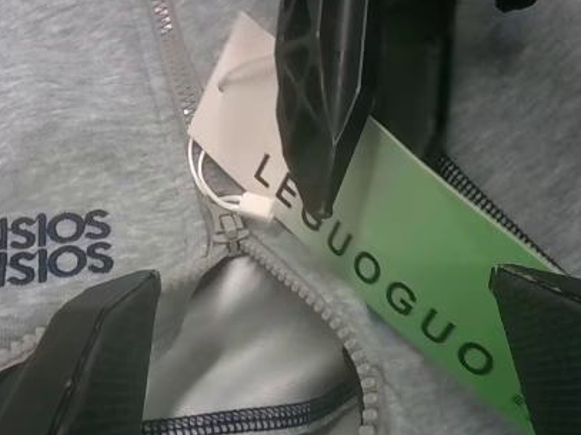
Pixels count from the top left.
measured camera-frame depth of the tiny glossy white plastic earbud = Not in the image.
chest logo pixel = (42, 248)
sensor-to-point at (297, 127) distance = 14 centimetres.
